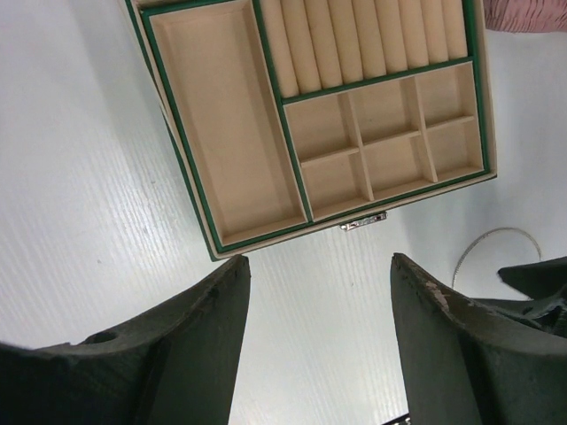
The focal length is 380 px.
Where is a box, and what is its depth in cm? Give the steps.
Position in the image: (324, 93)
Edges: (169, 130), (483, 37)
Apparent size = √((483 − 169)² + (130 − 37)²) = 327 px
Physical size ≈ 22.6 cm
Depth = focal length × physical size ÷ apparent size = 380 × 22.6 ÷ 327 = 26.3 cm
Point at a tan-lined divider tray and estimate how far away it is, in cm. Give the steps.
Position in the image: (206, 34)
Edges: (185, 131), (276, 108)
Apparent size = √((276 − 185)² + (131 − 108)²) = 94 px
Physical size ≈ 6.1 cm
Depth = focal length × physical size ÷ apparent size = 380 × 6.1 ÷ 94 = 24.7 cm
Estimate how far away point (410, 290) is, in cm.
11.1
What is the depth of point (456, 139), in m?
0.292
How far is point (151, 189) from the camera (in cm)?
29.7
